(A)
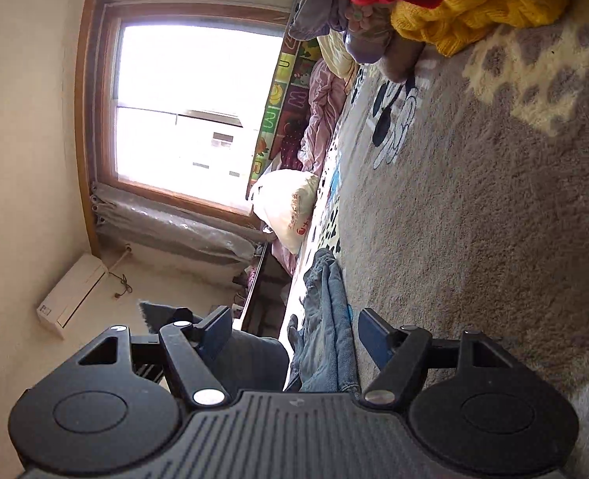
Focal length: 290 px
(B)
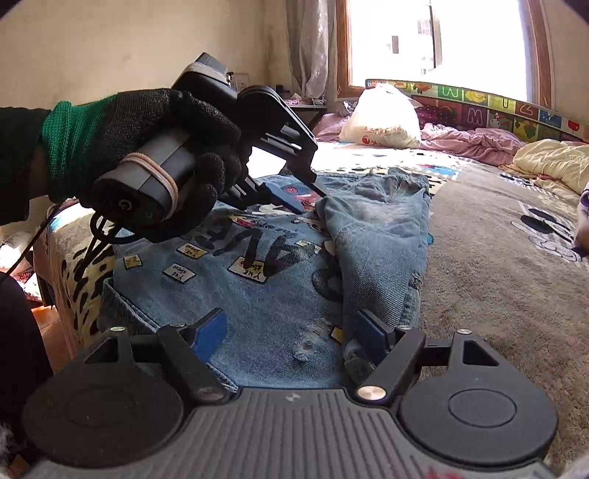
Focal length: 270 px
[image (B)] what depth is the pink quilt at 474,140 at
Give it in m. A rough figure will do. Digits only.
1.0
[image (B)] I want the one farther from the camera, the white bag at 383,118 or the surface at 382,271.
white bag at 383,118
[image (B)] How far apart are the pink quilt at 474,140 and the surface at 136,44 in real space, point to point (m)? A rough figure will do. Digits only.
2.1
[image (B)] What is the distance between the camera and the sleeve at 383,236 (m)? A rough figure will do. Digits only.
0.2
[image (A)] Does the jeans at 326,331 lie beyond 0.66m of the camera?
no
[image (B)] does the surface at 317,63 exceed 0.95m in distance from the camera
yes
